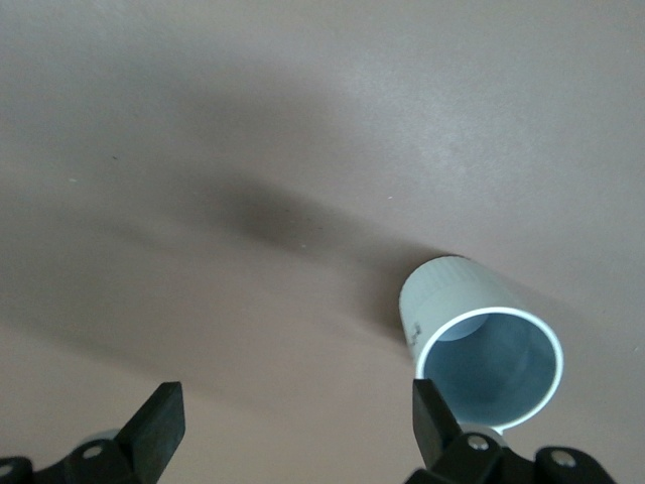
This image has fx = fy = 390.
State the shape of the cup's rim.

Round

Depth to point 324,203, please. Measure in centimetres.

Approx. 28.9 cm

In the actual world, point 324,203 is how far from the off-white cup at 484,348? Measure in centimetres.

Approx. 16.0 cm

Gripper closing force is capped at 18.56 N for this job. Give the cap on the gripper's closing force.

18.56 N

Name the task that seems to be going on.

Possibly picking up a cup

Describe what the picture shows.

A pale cup with its open end facing the camera sits on a plain, light-coloured surface near two black gripper fingers, with a soft shadow beside it.

